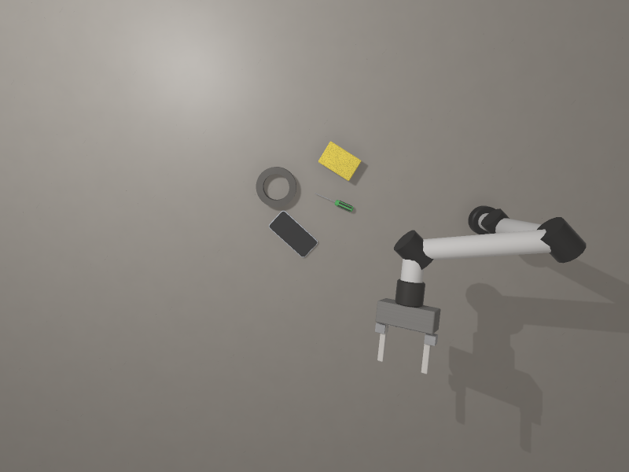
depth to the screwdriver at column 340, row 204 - 1.17 m
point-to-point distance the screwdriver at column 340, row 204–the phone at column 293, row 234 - 0.17 m
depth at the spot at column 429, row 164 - 1.16 m
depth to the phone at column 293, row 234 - 1.20 m
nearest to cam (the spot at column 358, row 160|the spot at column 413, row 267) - The spot at column 413, row 267
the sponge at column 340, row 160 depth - 1.13 m
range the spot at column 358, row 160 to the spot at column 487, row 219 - 0.38 m
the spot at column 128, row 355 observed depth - 1.28 m
